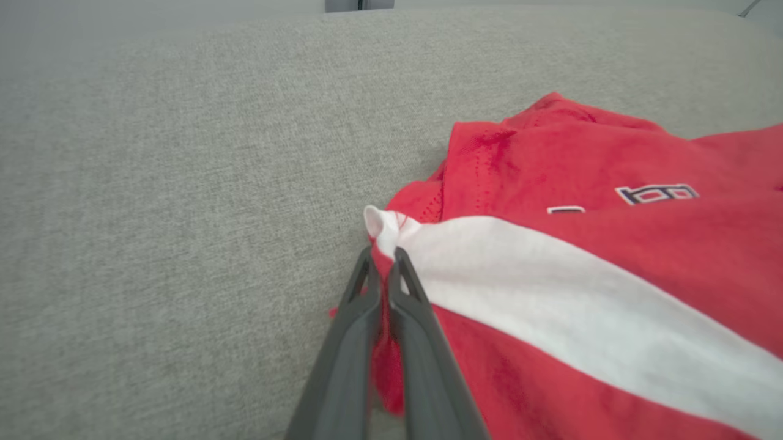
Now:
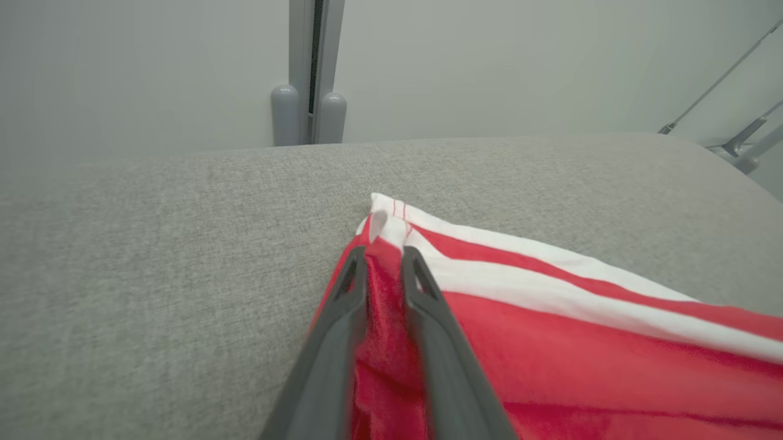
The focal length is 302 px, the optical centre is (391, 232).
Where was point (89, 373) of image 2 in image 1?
[298, 98]
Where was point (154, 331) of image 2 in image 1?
[326, 84]
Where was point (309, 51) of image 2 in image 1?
out of view
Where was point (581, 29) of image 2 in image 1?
out of view
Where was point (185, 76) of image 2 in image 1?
out of view
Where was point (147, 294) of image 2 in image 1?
[316, 69]
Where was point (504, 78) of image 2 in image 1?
out of view
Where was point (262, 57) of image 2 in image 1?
out of view
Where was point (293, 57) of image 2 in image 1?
out of view
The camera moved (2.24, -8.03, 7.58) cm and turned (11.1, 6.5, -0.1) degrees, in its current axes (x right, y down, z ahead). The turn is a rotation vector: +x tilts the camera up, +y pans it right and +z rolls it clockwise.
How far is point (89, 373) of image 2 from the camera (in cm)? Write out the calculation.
In image 1: (298, 98)
Lens distortion: too large to triangulate
Depth ≈ 8.2 cm
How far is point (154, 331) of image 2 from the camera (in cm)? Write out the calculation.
In image 1: (326, 84)
Lens distortion: small
Corrected for the turn = (326, 84) rotated by (-11.1, -6.5, 0.1) degrees = (295, 148)
Parallax in y = 148 − 331 = -183 px
Pixels from centre = 148 − 232 = -84 px
Depth = (focal length × move down − pixels from centre × move ahead) ÷ parallax = (302 × (-8.03) − (-84) × 7.58) ÷ (-183) = (-2425.06 − (-636.72)) ÷ (-183) = -1788.34 ÷ (-183) = 9.8 cm
